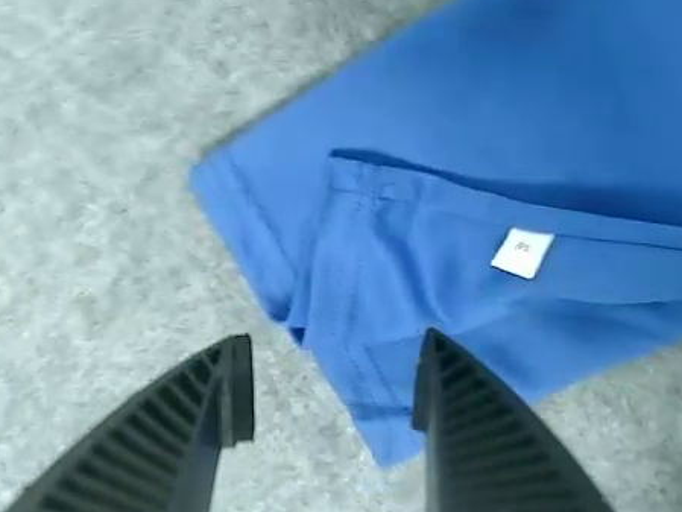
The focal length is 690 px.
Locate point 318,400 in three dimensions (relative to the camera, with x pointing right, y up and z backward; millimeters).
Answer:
(-9, -55, -266)

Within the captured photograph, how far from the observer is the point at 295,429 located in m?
0.270

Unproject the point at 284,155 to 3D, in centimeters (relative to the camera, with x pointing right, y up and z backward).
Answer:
(-2.0, 3.6, -24.8)

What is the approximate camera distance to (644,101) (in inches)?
9.37

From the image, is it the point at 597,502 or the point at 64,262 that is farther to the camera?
the point at 64,262

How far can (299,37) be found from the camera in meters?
0.240

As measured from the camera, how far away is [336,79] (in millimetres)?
243

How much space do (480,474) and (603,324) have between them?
17.2cm

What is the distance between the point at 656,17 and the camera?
0.232 metres

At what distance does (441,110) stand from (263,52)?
66mm

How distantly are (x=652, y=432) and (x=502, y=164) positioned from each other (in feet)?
0.365

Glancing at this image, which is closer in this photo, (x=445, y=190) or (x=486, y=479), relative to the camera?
(x=486, y=479)

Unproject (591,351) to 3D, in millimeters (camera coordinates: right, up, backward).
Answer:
(87, -33, -253)

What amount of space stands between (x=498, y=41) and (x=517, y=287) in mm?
85

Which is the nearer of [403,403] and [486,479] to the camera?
[486,479]

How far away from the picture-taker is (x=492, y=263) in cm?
24.7

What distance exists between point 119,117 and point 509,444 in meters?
0.197

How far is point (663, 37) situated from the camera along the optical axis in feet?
0.766

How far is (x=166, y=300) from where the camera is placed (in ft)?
0.853

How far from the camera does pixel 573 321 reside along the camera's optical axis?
25.2 centimetres

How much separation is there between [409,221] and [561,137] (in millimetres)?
58
